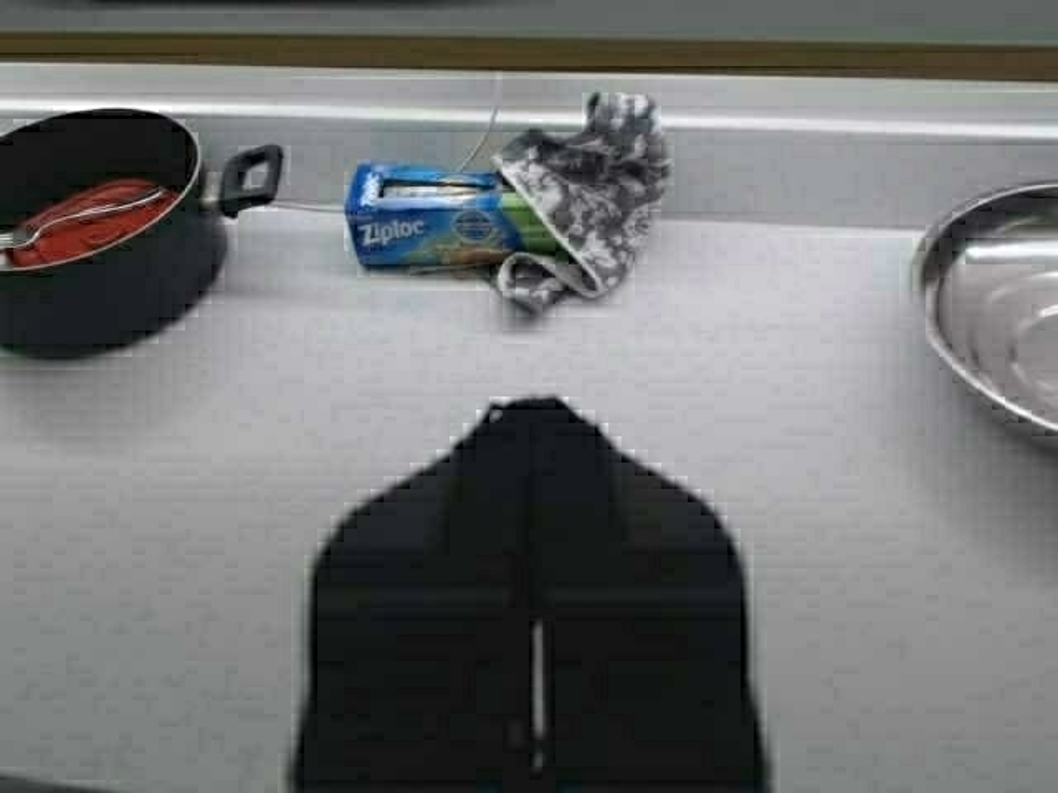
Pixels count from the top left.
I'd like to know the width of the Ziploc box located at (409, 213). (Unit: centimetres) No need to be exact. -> 8 centimetres
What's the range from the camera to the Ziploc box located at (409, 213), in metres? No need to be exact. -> 0.86 metres
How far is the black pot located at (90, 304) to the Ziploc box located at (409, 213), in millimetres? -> 253 millimetres
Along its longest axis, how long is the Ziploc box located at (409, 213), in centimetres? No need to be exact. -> 13 centimetres
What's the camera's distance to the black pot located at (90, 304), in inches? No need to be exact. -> 32 inches
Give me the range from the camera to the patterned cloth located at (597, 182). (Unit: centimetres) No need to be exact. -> 84 centimetres
